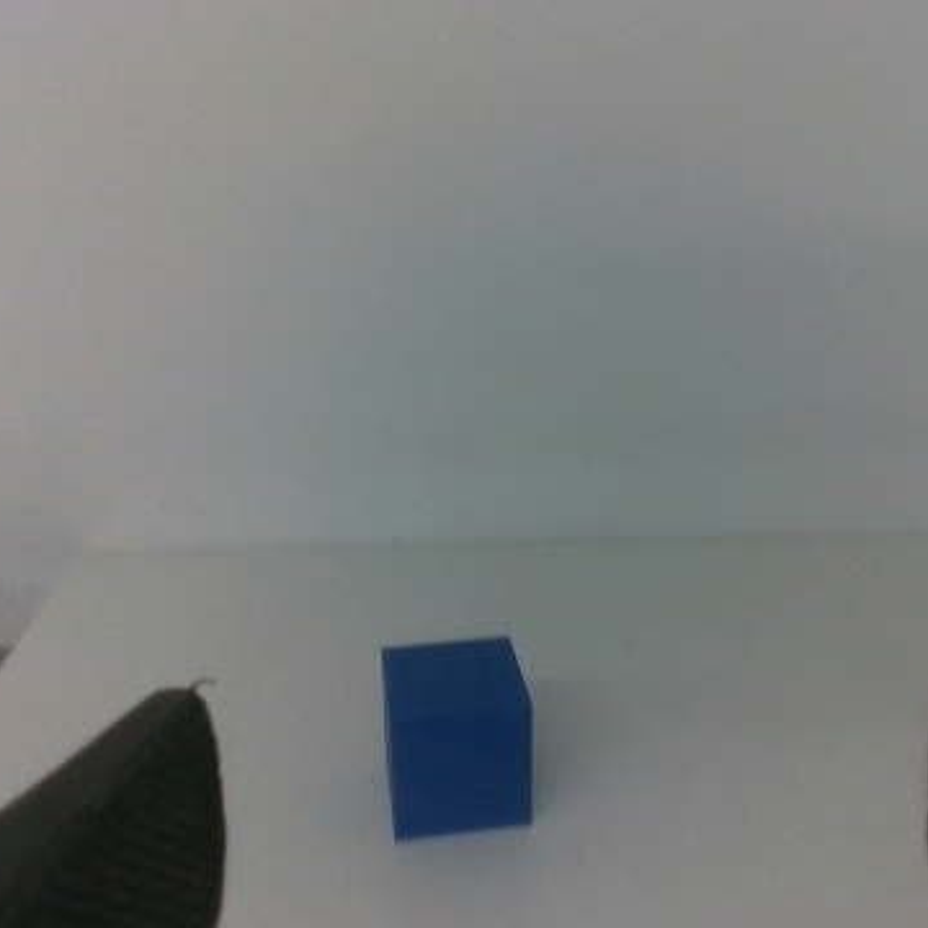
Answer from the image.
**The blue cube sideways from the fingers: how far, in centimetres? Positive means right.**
-3.4

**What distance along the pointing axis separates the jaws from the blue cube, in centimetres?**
26.5

